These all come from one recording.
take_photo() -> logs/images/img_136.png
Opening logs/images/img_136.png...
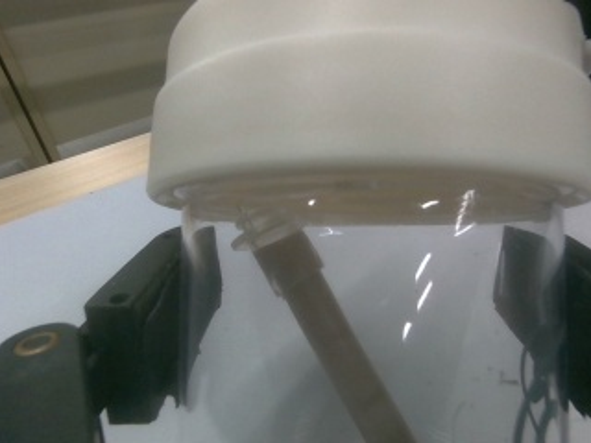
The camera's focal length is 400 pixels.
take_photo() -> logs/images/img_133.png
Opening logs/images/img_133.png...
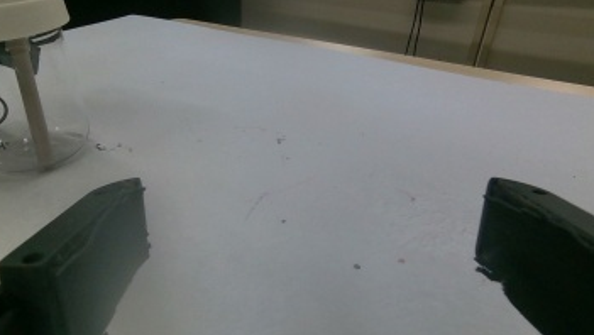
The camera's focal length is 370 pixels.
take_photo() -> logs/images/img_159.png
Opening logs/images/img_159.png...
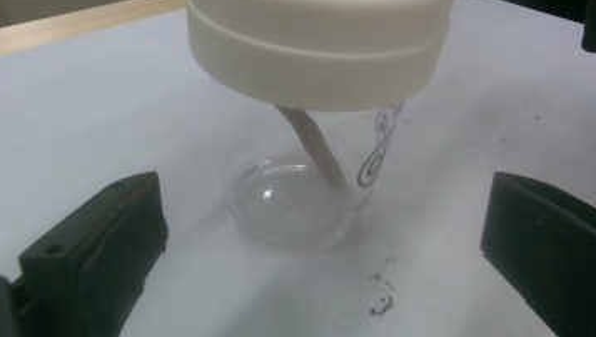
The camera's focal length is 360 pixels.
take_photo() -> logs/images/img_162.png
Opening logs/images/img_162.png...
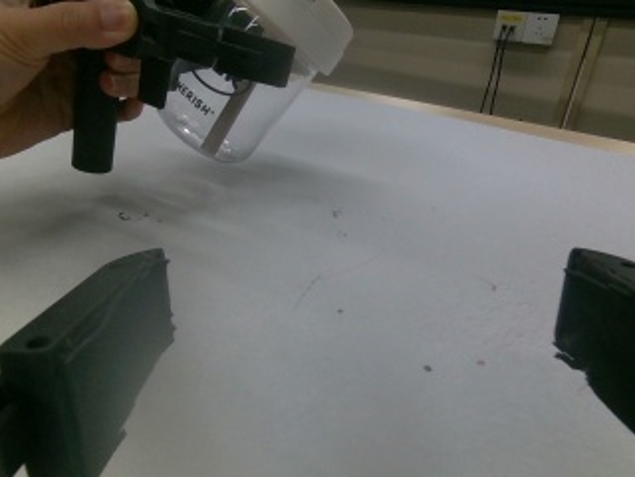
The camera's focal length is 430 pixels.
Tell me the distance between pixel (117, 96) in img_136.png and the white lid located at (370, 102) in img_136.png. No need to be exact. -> Estimated: 1413 mm.
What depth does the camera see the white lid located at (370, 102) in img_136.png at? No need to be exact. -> Depth: 54 mm.
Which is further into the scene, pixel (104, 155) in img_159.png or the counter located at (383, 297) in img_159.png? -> The more distant is pixel (104, 155) in img_159.png.
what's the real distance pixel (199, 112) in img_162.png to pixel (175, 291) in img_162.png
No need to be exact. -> Looks like 107 mm.
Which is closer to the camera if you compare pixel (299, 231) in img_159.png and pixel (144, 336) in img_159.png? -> Pixel (144, 336) in img_159.png, by the look of it.
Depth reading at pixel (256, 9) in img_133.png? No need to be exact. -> 1647 mm or so.
